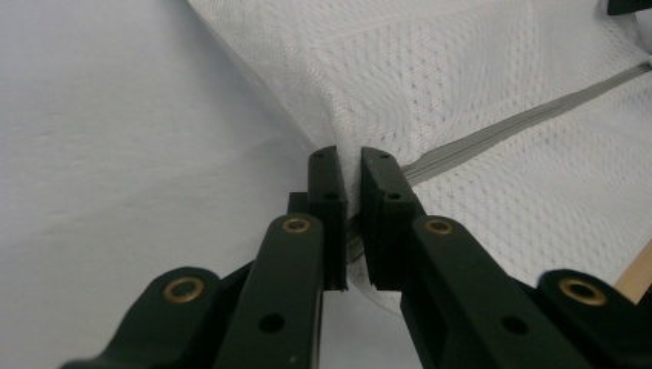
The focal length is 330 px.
i need the depth for point (420,29)
Reply in plain English.
It's about 17.9 cm away.

distance from camera to point (31,245)? Reply in plain English.
9.0 cm or so.

Depth to point (454,268), please. Reply in plain English.
Somewhere near 6.2 cm.

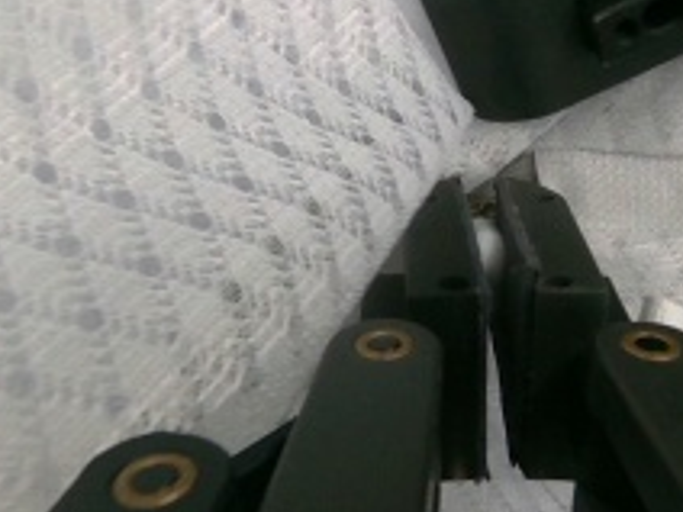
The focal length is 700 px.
i need the depth for point (236,37)
Reply in plain English.
It's about 12.0 cm away.

distance from camera to point (575,30)? Reply in plain English.
11.1 cm or so.

Depth to point (536,75), please. Reply in plain English.
Somewhere near 11.5 cm.

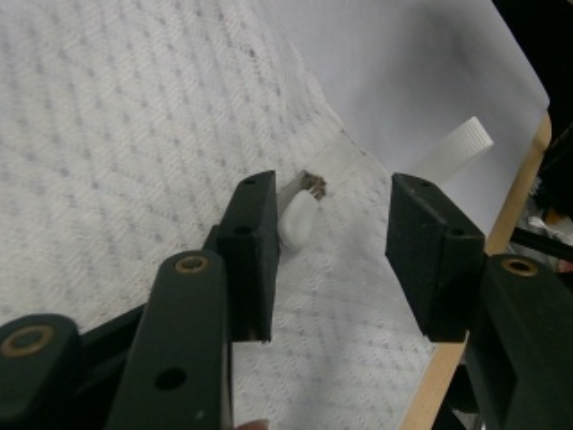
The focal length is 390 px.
i need the depth for point (394,34)
Reply in plain English.
It's about 18.0 cm away.

distance from camera to point (527,108)? Reply in plain English.
23.2 cm or so.

Depth to point (502,158), please. Reply in plain English.
Somewhere near 20.4 cm.

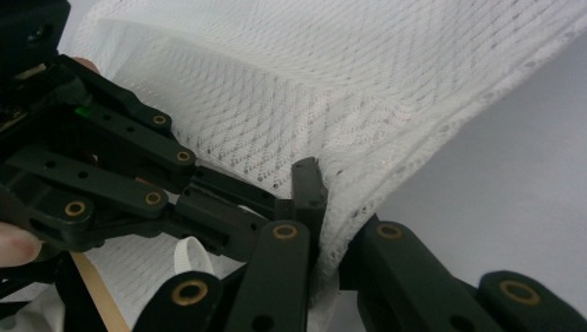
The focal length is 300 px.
i need the depth for point (281,109)
Reply in plain English.
It's about 14.3 cm away.

distance from camera to point (485,251)? Reply in plain English.
11.5 cm or so.

Depth to point (357,129), please. Reply in plain English.
Somewhere near 11.2 cm.

